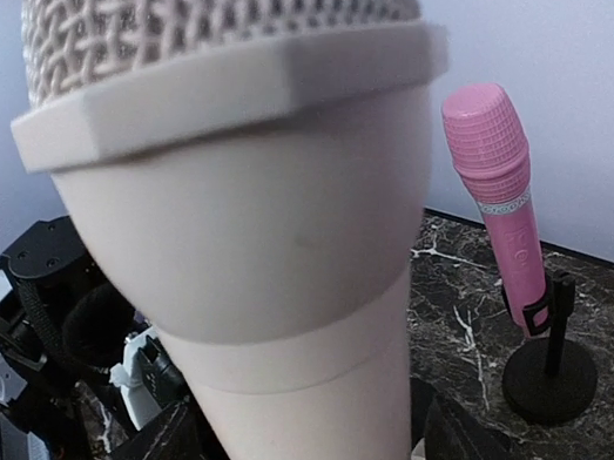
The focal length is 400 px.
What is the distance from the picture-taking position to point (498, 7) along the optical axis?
42.3cm

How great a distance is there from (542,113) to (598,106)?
0.084 metres

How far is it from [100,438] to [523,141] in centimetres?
64.9

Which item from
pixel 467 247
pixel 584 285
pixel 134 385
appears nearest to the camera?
pixel 134 385

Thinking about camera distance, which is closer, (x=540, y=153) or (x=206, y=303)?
(x=206, y=303)

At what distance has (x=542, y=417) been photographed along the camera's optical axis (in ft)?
1.106

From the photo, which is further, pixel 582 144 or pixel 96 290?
pixel 582 144

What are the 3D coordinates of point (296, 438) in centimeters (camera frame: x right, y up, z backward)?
(-0.2, -3.9, -6.8)

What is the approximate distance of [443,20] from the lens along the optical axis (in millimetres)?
500

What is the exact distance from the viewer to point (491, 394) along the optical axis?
15.55 inches

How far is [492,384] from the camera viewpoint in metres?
0.405

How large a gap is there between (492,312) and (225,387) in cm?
50.4

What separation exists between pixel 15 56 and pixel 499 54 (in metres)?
0.766

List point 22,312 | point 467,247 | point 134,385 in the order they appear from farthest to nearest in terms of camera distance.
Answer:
point 467,247 → point 22,312 → point 134,385

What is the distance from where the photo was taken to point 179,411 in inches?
3.32

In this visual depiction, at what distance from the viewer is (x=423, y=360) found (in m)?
0.471

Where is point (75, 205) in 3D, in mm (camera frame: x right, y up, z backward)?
(-34, 3, -52)

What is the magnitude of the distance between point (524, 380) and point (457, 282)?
203mm

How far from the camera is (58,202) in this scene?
0.637 m

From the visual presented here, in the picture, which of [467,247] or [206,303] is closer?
[206,303]

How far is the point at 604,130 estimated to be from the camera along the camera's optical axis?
0.402 meters

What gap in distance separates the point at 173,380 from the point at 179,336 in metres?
0.063

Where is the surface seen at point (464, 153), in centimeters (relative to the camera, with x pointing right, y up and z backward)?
(8.2, 4.0, -19.7)
